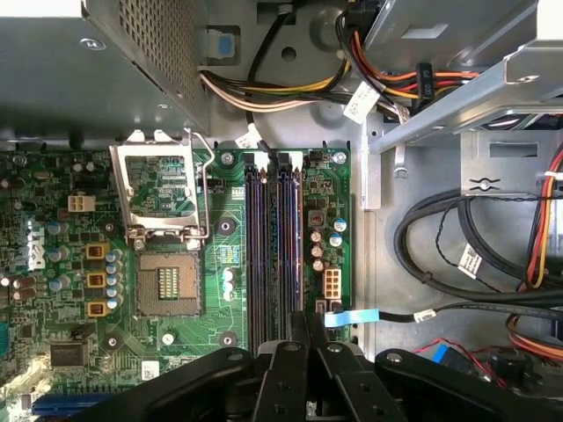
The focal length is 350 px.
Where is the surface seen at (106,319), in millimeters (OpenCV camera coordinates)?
(-115, 68, 225)

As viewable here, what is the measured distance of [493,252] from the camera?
8.19 inches

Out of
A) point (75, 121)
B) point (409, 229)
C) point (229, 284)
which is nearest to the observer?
point (75, 121)

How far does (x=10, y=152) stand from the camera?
219 mm

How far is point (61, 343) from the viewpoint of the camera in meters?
0.224

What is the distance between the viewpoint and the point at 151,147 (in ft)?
0.649

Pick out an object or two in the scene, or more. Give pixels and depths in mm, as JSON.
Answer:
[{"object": "green motherboard", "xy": [221, 254], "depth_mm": 225}, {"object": "empty processor socket", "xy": [164, 284], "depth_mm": 224}]

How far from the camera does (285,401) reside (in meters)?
0.080

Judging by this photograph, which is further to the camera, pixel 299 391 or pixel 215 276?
pixel 215 276

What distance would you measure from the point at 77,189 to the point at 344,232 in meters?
0.173

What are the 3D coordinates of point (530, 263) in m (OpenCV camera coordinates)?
(0.138, 0.027, 0.190)

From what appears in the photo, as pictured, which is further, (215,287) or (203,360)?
(215,287)

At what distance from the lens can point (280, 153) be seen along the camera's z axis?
20.7cm

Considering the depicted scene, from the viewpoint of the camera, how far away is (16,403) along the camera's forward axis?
0.740 feet

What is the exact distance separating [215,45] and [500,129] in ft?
0.594

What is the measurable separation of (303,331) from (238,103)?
145 millimetres

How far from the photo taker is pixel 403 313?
245 millimetres

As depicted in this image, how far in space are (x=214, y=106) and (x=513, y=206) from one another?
21.8 centimetres
